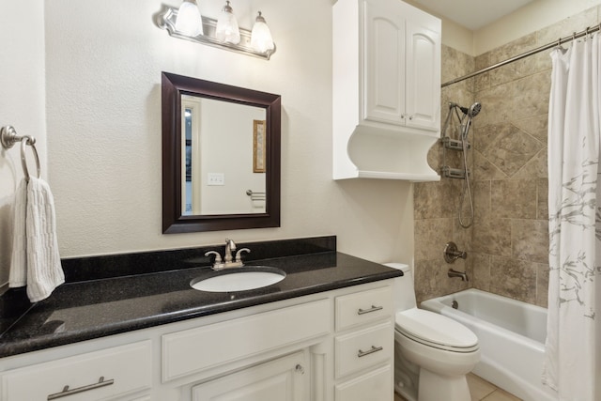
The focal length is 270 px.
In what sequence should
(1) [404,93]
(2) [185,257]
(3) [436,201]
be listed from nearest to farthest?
1. (2) [185,257]
2. (1) [404,93]
3. (3) [436,201]

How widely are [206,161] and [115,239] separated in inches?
20.7

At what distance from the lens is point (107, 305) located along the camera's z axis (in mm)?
875

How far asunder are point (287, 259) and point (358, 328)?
1.69ft

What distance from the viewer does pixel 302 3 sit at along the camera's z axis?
63.9 inches

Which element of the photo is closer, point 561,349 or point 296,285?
point 296,285

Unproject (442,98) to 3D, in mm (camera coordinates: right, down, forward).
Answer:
(1188, -855, 2289)

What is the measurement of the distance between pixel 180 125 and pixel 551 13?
8.97 feet

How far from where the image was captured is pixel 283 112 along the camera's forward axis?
1.57 m

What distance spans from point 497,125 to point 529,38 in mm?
673

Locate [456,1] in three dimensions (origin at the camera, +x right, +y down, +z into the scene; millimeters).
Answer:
(1210, -1541, 2121)

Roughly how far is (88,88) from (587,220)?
2.45 meters

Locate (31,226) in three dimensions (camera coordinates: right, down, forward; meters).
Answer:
(-0.75, 0.07, 0.77)

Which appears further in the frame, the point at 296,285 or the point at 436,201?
the point at 436,201

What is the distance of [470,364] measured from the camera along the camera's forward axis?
1.38 meters

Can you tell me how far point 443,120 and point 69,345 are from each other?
8.72 ft

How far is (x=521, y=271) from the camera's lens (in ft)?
7.16

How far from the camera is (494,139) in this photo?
7.73 ft

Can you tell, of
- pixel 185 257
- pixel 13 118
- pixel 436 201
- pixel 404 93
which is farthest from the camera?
pixel 436 201

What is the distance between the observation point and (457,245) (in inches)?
94.4

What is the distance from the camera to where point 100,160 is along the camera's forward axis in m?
1.17

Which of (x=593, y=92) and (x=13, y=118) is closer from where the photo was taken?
(x=13, y=118)

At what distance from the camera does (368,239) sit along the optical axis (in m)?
1.89
